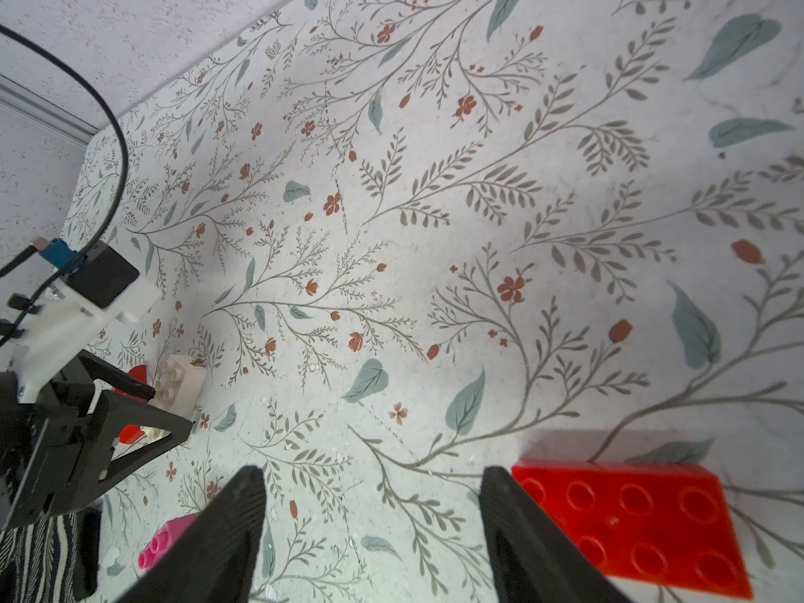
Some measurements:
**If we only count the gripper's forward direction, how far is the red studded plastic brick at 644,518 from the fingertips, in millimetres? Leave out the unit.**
8

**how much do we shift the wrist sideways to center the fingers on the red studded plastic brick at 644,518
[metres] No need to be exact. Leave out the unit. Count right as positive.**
0.09

